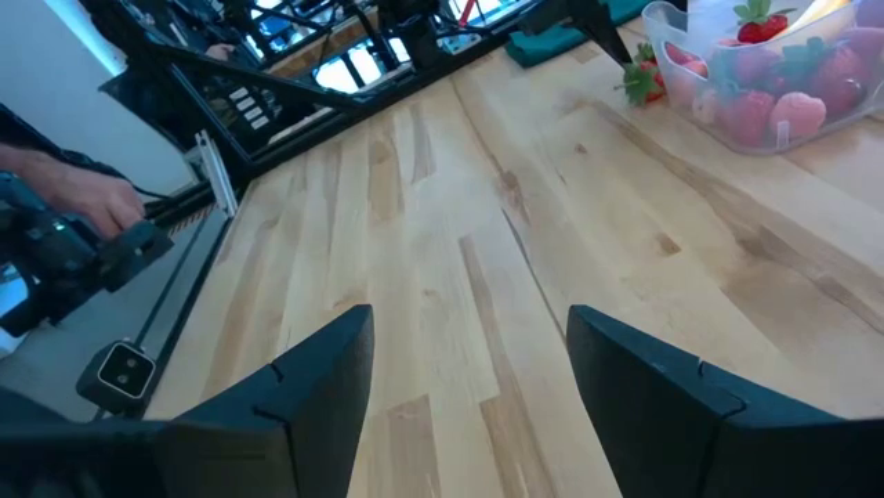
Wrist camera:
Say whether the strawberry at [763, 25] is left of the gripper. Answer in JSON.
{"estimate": false}

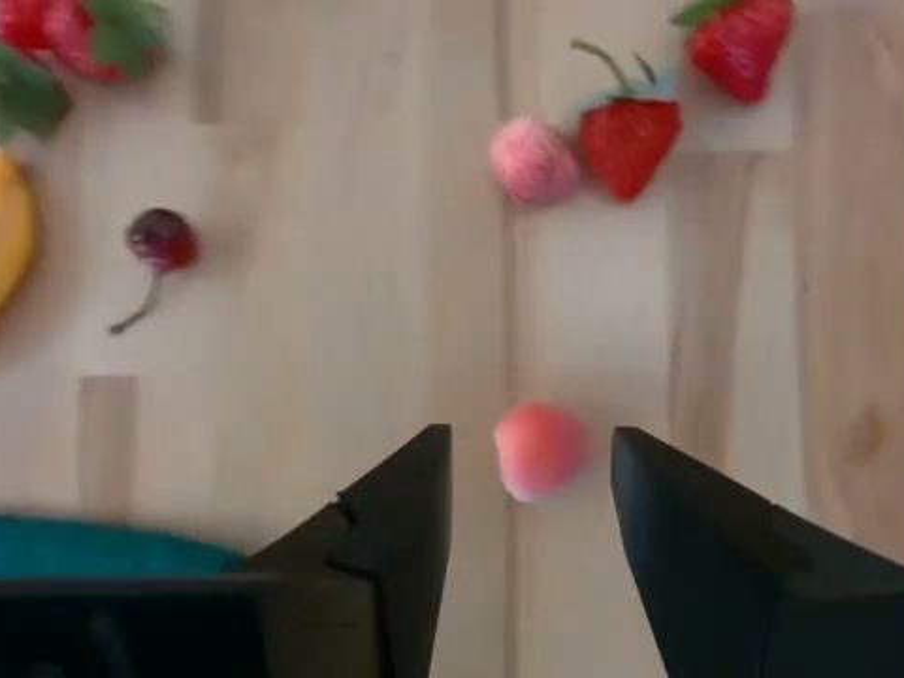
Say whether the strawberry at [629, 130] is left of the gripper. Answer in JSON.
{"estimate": false}

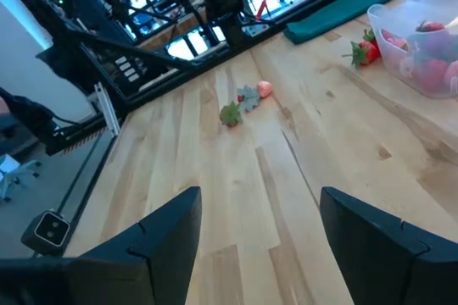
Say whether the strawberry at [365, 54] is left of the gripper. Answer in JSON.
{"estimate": false}

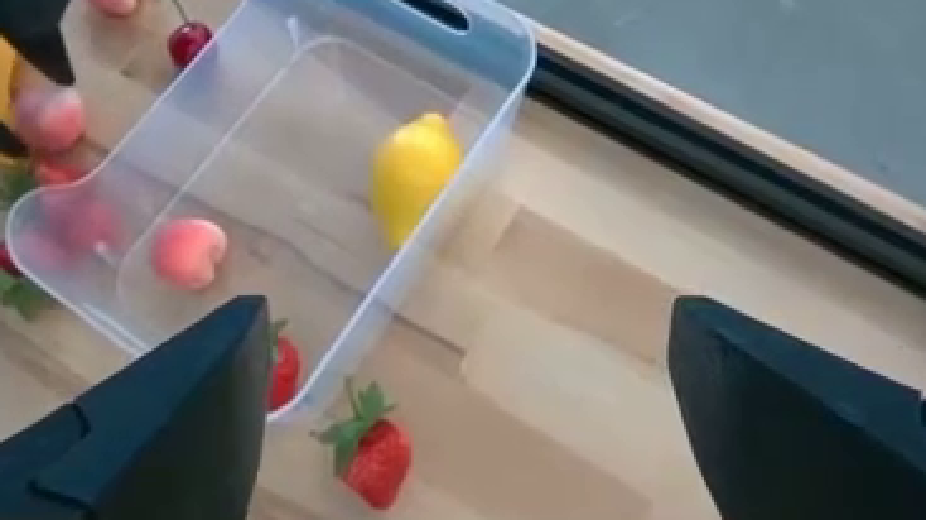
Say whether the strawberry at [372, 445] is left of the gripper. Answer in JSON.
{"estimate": true}

